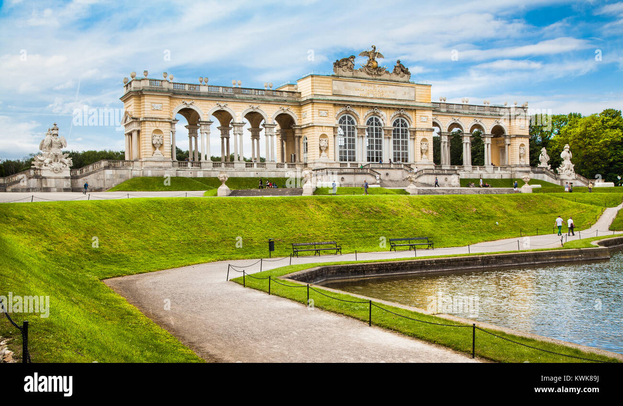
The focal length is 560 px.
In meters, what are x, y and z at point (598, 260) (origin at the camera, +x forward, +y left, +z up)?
(29.91, -15.27, -3.06)

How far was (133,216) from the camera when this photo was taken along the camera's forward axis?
31.5 meters

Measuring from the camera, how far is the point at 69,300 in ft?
50.2

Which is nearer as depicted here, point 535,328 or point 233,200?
point 535,328

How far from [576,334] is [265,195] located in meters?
33.4

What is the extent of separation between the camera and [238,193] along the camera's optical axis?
4616 centimetres

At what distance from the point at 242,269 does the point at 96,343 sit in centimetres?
1397

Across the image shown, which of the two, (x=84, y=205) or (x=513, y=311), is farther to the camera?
(x=84, y=205)

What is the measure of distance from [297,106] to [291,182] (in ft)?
37.9

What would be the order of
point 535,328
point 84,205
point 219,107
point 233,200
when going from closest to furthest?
point 535,328 → point 84,205 → point 233,200 → point 219,107

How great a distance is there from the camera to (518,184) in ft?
241

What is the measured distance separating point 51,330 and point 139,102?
50983 mm

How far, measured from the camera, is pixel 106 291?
19.3 meters

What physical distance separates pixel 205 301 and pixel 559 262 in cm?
1987

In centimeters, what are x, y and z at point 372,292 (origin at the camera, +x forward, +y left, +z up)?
(2164, -233, -345)

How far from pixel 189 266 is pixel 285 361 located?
15.7m

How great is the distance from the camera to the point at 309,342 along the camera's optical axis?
13102 mm

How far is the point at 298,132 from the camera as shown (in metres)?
68.8

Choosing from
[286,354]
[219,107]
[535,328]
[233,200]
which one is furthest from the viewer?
[219,107]

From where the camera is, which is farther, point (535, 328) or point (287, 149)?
point (287, 149)

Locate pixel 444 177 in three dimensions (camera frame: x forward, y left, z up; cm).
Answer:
(6303, -1484, 284)

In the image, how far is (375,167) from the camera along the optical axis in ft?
202

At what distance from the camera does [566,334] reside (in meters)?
15.2
